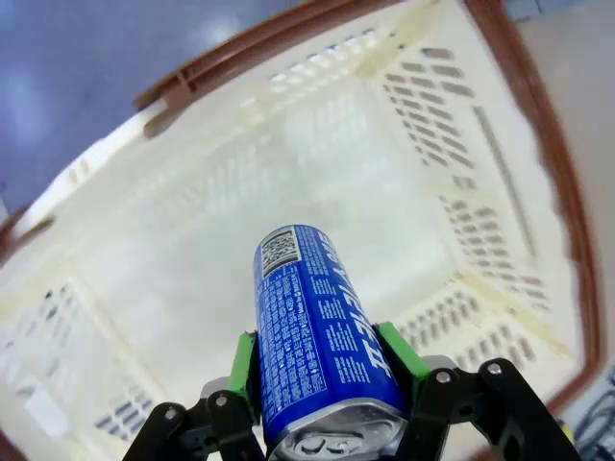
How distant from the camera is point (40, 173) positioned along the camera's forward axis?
0.278 meters

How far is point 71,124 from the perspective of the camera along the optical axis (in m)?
0.275

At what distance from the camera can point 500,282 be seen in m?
0.270

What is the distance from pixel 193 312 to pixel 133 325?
0.226 ft

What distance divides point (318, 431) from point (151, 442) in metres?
0.052

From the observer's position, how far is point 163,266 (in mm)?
316

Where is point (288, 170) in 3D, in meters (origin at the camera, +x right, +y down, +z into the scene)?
(-0.013, -0.062, 0.314)

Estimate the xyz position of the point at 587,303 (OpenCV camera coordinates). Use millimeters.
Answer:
(176, 40, 162)

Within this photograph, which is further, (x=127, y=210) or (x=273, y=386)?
(x=127, y=210)

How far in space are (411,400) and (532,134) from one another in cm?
14.1

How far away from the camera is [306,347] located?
11.8 cm

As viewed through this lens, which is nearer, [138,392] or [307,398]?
[307,398]

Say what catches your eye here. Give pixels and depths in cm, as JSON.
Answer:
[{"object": "blue can", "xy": [316, 331], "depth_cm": 12.4}]

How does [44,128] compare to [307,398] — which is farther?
[44,128]

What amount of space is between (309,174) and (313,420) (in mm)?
252

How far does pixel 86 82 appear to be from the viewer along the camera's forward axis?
0.884 ft

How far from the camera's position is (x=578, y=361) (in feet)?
0.594

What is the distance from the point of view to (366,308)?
0.352 metres
